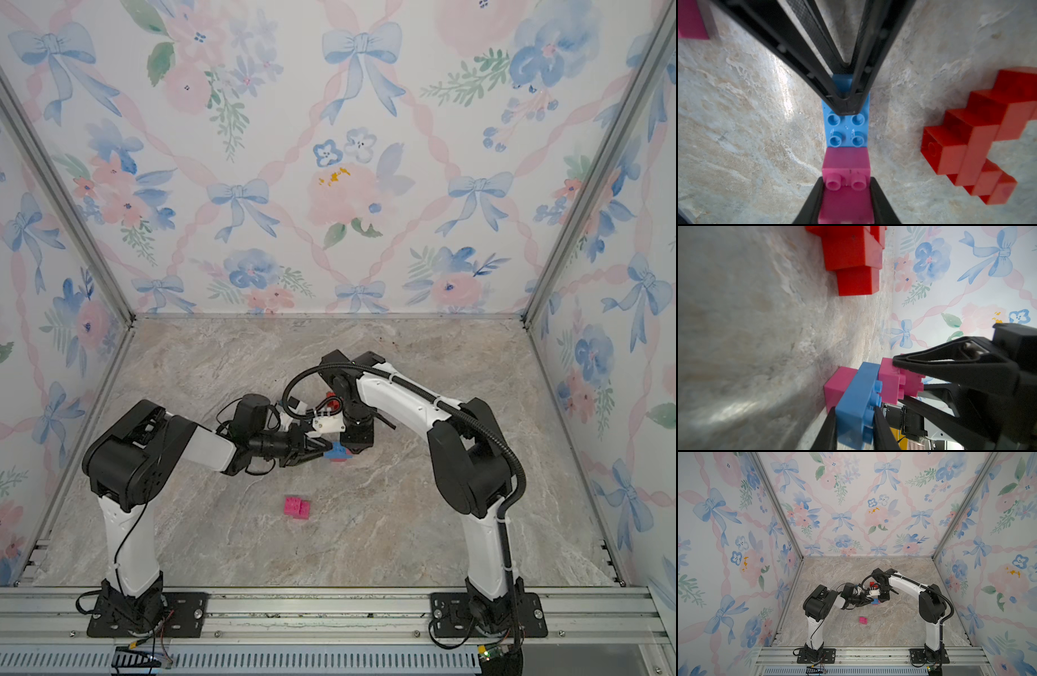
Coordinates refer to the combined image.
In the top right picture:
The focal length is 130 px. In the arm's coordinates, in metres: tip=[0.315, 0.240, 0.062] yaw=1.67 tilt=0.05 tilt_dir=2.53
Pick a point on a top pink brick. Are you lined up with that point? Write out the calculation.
Top pink brick: at (846, 205)
Where the gripper would land: (849, 140)
Gap right in the image ≈ -0.003 m
Gap up in the image ≈ 0.005 m (as if seen from straight overhead; perspective puts the point's pixel below the landing spot)
Image right, in the arm's axes = (cos(yaw), sin(yaw)) = (cos(1.67), sin(1.67)) = (-0.099, 0.995)
Image up, in the arm's axes = (-sin(yaw), cos(yaw)) = (-0.995, -0.099)
Move = gap right · image right + gap up · image up = -0.003 · (-0.099, 0.995) + 0.005 · (-0.995, -0.099) = (-0.005, -0.003) m
New position = tip + move = (0.315, 0.240) + (-0.005, -0.003) = (0.310, 0.237) m
Length of the move = √((-0.005)² + (-0.003)²) = 0.006 m
Lined up (within 0.02 m)? 0.006 < 0.02, so yes
